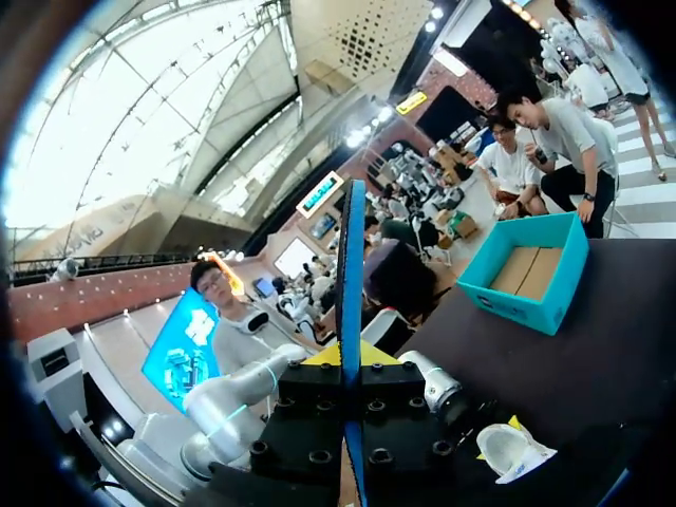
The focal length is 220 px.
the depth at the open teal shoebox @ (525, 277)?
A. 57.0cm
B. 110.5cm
A
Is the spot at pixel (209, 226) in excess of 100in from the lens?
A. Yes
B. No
A
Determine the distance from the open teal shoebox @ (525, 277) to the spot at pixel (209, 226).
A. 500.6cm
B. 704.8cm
B
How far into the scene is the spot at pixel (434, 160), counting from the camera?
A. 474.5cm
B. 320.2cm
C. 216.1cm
A
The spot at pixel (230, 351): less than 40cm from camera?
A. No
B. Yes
A
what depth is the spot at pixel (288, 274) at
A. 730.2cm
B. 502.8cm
A
